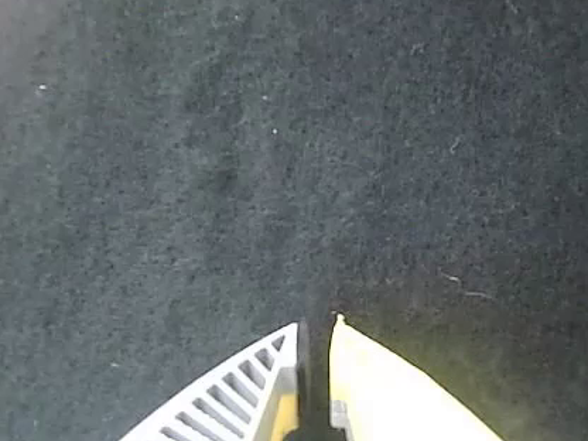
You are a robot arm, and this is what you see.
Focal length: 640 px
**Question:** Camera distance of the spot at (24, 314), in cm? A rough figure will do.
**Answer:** approx. 14 cm

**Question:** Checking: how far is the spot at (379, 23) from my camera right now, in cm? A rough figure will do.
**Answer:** approx. 14 cm

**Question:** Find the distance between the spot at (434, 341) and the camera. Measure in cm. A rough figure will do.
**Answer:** approx. 13 cm

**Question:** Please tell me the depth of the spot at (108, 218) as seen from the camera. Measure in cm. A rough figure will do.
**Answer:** approx. 14 cm

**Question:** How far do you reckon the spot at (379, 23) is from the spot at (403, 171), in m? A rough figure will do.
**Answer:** approx. 0.03 m

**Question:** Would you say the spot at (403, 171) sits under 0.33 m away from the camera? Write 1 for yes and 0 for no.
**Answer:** 1

